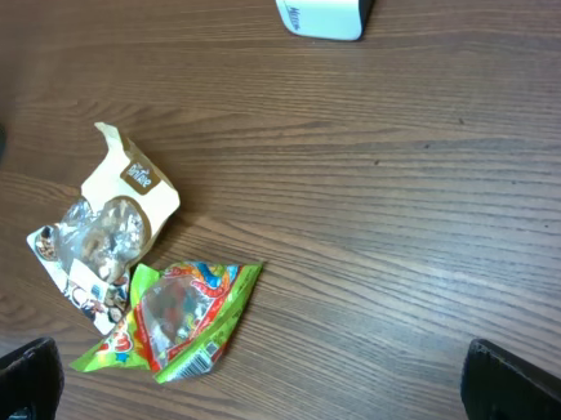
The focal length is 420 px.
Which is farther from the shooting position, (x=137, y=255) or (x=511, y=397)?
(x=137, y=255)

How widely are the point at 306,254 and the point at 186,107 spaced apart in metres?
0.237

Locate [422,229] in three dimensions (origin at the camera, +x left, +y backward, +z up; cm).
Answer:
(-12.2, -36.7, -1.7)

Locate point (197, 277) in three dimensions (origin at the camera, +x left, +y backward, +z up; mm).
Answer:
(78, -388, -63)

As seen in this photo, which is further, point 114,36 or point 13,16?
point 13,16

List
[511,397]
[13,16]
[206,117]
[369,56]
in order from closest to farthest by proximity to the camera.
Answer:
[511,397], [369,56], [206,117], [13,16]

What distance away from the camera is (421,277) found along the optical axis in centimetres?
35.9

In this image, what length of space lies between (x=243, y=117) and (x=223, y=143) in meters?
0.036

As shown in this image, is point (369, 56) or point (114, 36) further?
point (114, 36)

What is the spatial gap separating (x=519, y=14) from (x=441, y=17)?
6.5 cm

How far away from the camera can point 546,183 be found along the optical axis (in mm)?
342

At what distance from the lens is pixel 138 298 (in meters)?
0.415

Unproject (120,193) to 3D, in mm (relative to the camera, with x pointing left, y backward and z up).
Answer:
(173, -444, 18)

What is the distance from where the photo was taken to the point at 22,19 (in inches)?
26.87

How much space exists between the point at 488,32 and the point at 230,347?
0.380m

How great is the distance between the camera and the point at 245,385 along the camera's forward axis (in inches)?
15.41

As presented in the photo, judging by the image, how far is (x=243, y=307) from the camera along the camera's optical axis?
15.61 inches

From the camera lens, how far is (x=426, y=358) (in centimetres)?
34.3

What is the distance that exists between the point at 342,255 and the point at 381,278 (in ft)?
0.131

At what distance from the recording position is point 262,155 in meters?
0.444

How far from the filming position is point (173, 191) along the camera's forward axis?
1.429ft

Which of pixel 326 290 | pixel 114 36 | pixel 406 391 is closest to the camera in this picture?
pixel 406 391

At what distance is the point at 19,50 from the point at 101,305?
19.03 inches
